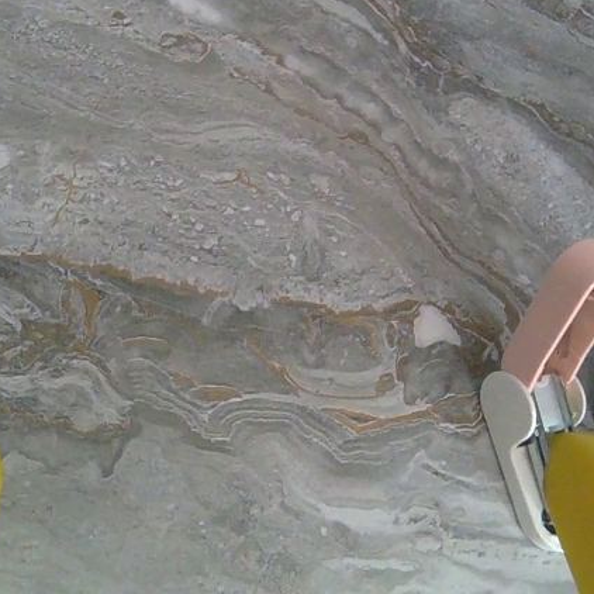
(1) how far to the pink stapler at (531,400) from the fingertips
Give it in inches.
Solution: About 5.4 inches
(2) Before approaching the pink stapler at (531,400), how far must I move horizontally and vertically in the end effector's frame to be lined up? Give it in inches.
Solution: Right by 3.6 inches and down by 2.3 inches
